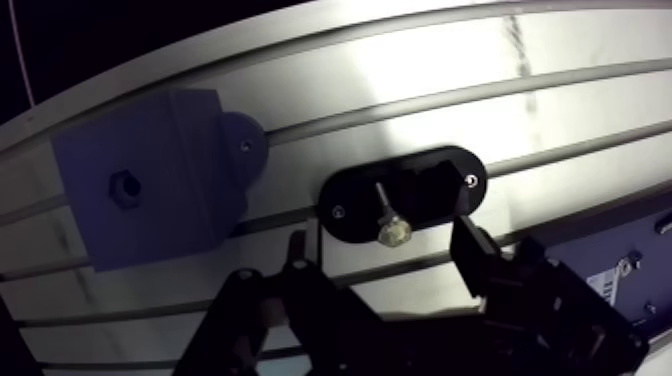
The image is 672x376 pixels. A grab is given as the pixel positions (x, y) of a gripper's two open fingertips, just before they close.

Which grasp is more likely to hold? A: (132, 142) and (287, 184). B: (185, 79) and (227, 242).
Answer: B

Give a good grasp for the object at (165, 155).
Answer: [[155, 86], [229, 241]]

